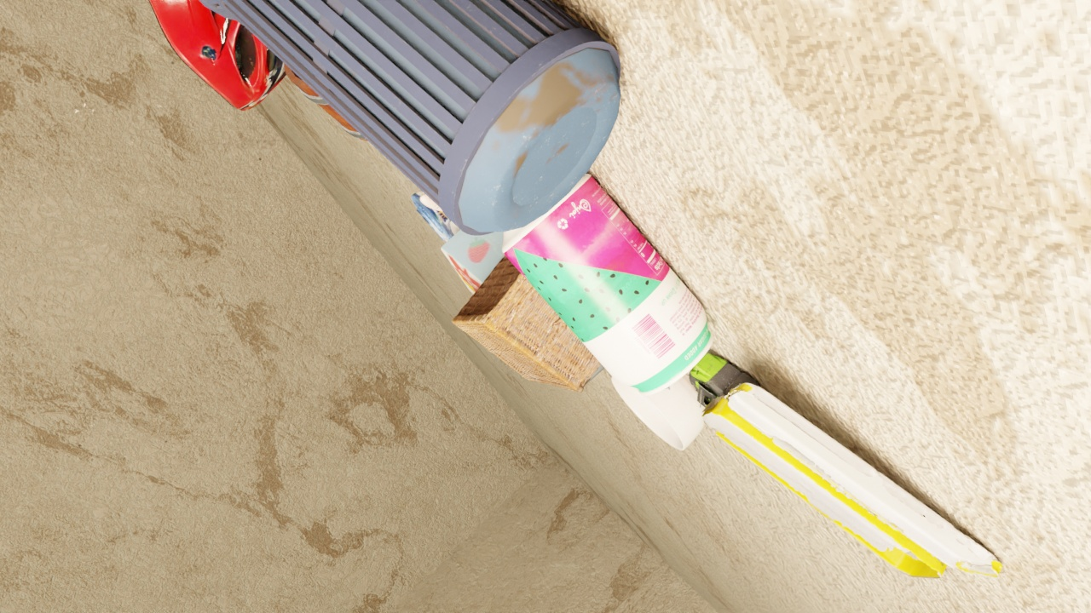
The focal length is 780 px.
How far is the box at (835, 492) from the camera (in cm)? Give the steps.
Edges: (732, 387), (992, 575)
Real span: about 23.6 cm
Apparent span = sqrt((992 - 732)^2 + (575 - 387)^2) = 321 px
Depth = focal length * real span / apparent span = 780 * 23.6 / 321 = 57.3 cm
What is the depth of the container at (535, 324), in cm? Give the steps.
Edges: (477, 288), (591, 379)
Real span: about 14.5 cm
Apparent span = sqrt((591 - 477)^2 + (379 - 288)^2) = 146 px
Depth = focal length * real span / apparent span = 780 * 14.5 / 146 = 77.5 cm
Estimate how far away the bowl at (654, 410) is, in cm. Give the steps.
Edges: (611, 377), (684, 450)
Real span: about 10.5 cm
Apparent span = sqrt((684 - 611)^2 + (450 - 377)^2) = 103 px
Depth = focal length * real span / apparent span = 780 * 10.5 / 103 = 79.5 cm
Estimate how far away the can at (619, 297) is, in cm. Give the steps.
Edges: (549, 212), (687, 373)
Real span: about 16.3 cm
Apparent span = sqrt((687 - 549)^2 + (373 - 212)^2) = 212 px
Depth = focal length * real span / apparent span = 780 * 16.3 / 212 = 60.0 cm
